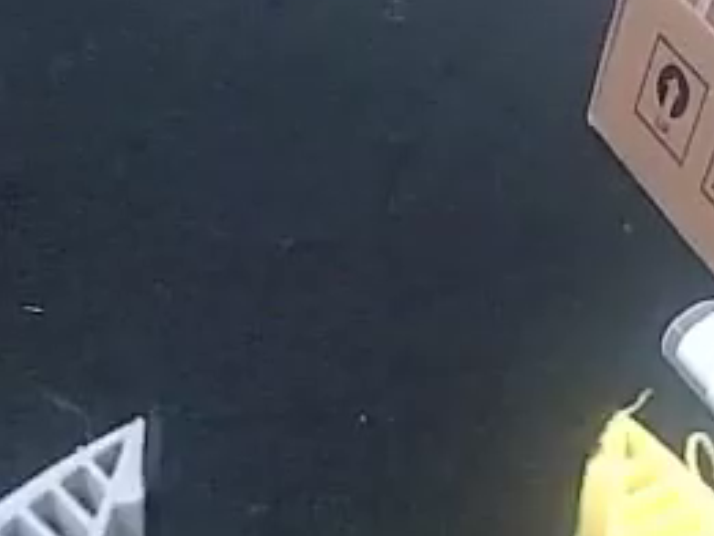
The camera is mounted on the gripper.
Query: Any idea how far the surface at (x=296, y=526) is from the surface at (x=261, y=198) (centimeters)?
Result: Roughly 11.6 cm in a straight line.
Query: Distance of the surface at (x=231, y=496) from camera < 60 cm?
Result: Yes.
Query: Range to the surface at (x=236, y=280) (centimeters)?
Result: Roughly 32.2 cm from the viewpoint.
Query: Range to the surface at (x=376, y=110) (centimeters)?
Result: Roughly 38.9 cm from the viewpoint.
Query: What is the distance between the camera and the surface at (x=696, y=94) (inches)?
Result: It's 13.1 in away.
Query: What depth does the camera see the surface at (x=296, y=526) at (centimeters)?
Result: The surface at (x=296, y=526) sits about 26.2 cm away.
